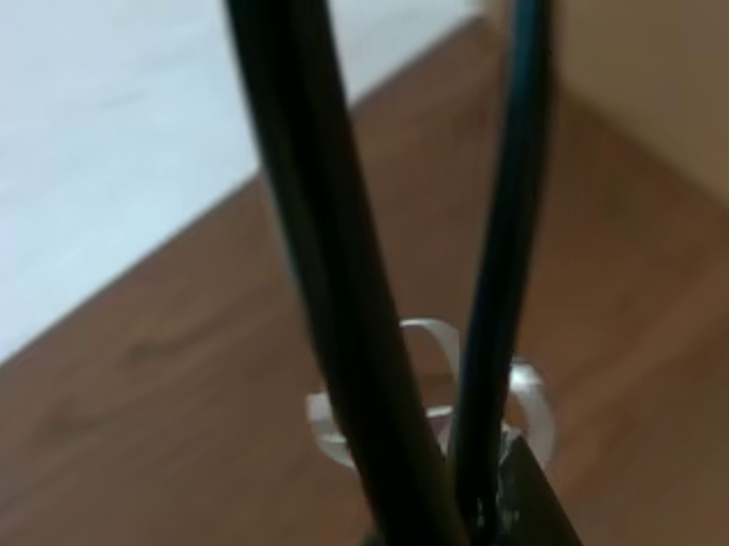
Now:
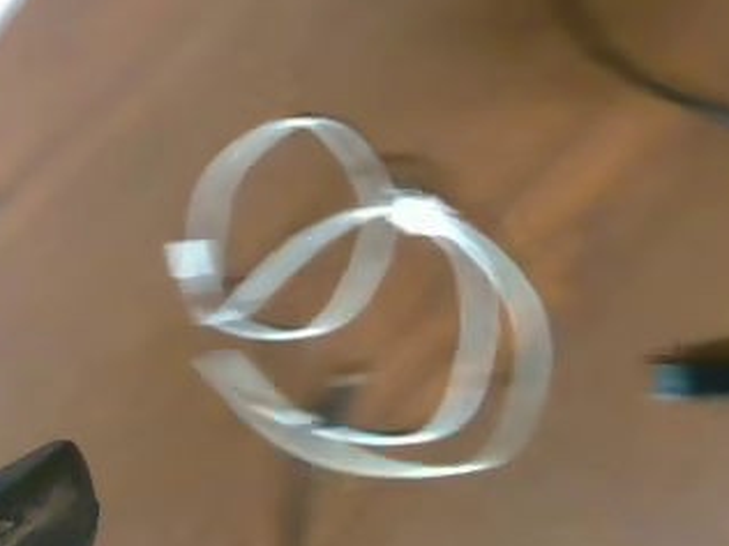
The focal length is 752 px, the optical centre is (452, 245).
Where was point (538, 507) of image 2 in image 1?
out of view
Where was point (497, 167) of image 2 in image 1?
[558, 367]
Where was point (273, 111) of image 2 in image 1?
[402, 314]
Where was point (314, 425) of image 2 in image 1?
hidden
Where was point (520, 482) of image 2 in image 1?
out of view
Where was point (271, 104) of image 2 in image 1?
[401, 309]
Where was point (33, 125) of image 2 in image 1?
[211, 301]
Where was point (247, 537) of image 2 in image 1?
out of view
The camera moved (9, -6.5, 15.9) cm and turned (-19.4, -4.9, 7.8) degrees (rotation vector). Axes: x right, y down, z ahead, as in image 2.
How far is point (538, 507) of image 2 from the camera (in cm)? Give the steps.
In image 1: out of view, so can't triangulate
Depth by eye ≈ 29.0 cm
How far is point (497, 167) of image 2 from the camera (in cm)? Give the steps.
In image 1: (558, 367)
Lens distortion: small
With the camera's turn undone = (558, 367) rotated by (19.4, 4.9, -7.8) degrees = (624, 90)
Disparity in x = 624 - 497 = 127 px
Pixels from centre = 624 - 452 = 172 px
Depth = (focal length * move right - pixels from centre * move ahead) / disparity = (752 * 9 - 172 * 15.9) / 127 = (6768 - 2734.8) / 127 = 4033.2 / 127 = 31.8 cm
